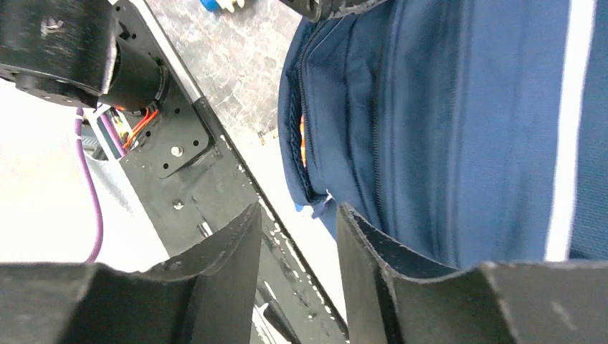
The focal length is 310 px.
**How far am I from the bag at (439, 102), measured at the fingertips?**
About 97 mm

